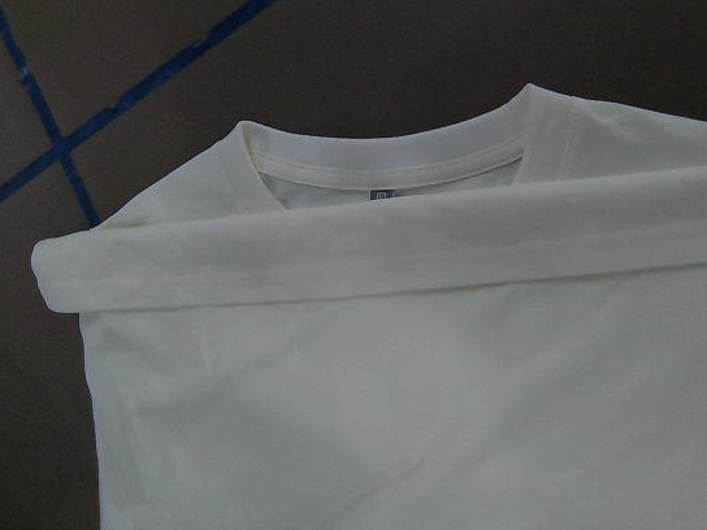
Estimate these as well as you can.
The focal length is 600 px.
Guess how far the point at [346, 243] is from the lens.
0.329 m
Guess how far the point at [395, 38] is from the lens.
0.322 m
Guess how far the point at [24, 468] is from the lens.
0.456 m
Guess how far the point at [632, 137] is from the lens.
0.278 m
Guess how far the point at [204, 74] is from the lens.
0.361 m
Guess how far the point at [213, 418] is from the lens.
0.383 m
